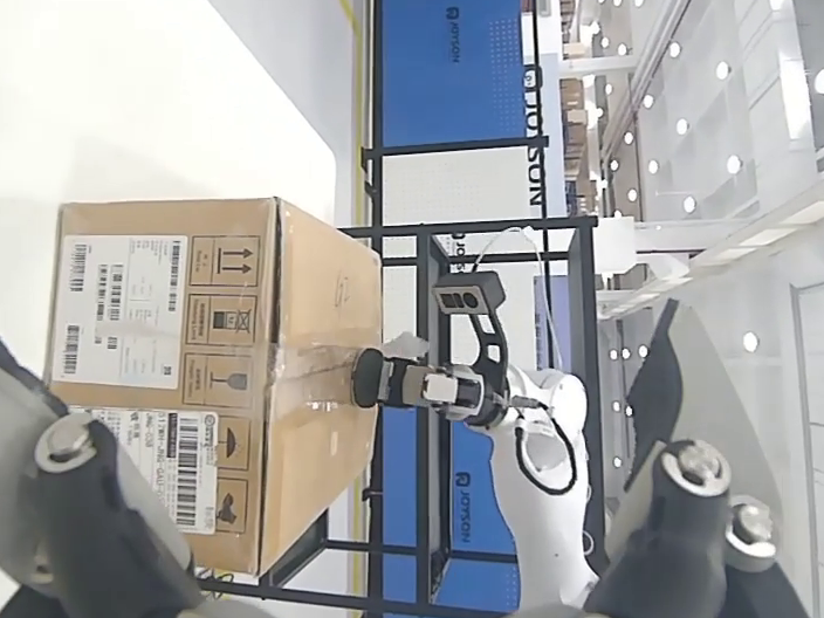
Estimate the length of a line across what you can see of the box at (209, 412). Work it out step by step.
True span ≈ 22.7 cm
Endpoints: (201, 566), (222, 201)
Apparent span = √((222 − 201)² + (566 − 201)²) = 366 px
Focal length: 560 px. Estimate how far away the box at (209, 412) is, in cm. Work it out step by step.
Depth = focal length × true span / apparent span = 560 × 22.7 / 366 = 34.7 cm
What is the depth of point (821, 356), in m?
4.543
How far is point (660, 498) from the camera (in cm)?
7.5
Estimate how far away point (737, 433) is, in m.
0.090
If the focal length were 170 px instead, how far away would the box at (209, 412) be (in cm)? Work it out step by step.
Depth = focal length × true span / apparent span = 170 × 22.7 / 366 = 10.5 cm
